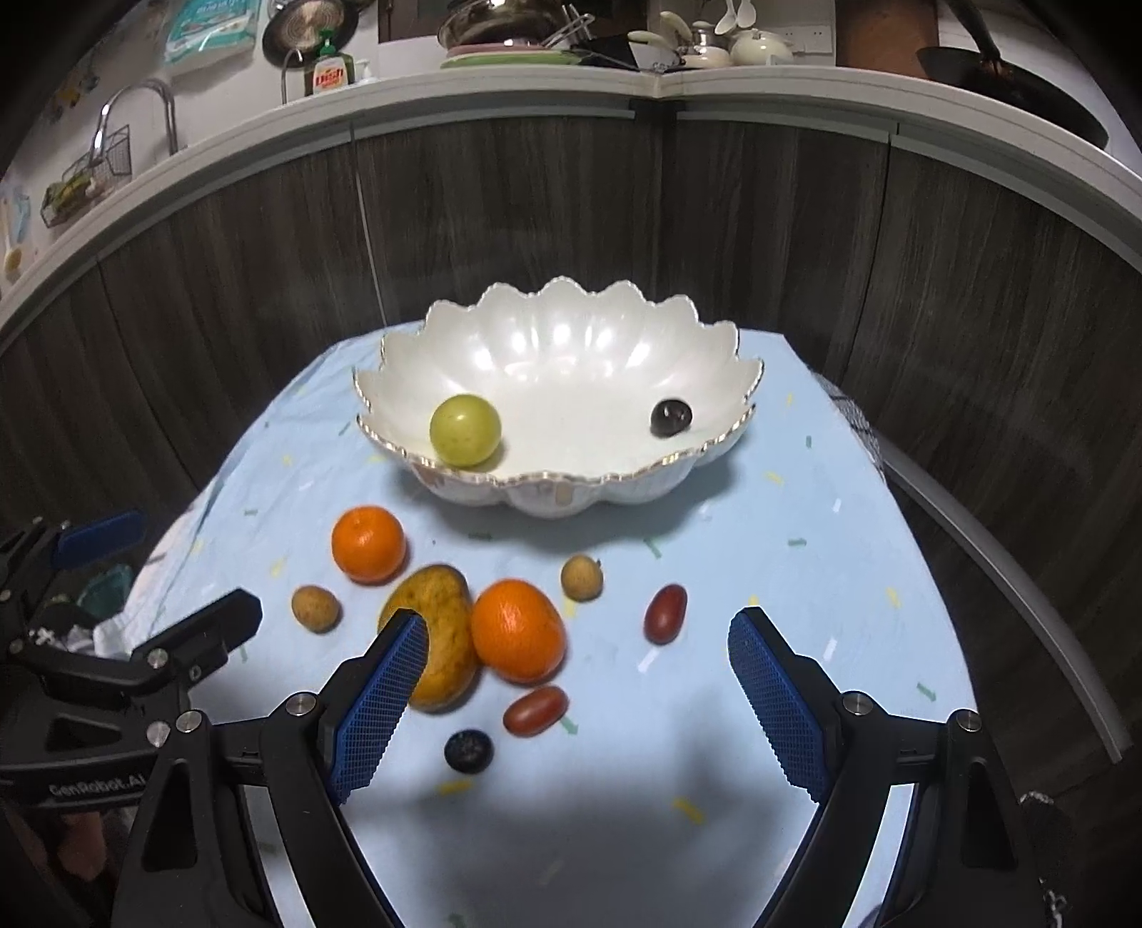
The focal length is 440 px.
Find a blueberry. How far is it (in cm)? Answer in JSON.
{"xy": [469, 752], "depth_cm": 15.7}
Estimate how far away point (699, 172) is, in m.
0.479
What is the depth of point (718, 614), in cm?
21.4
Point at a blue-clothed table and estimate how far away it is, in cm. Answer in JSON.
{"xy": [821, 500], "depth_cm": 26.7}
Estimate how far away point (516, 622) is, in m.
0.174
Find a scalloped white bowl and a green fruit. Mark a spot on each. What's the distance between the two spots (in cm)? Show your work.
Scalloped white bowl: at (556, 342), depth ≈ 39.5 cm
Green fruit: at (465, 430), depth ≈ 25.6 cm
Offset across the image ≈ 11.3 cm
Depth offset = 39.5 − 25.6 = 13.9 cm
Distance = √(offset across the image² + depth offset²) = √(11.3² + 13.9²) = 17.9 cm
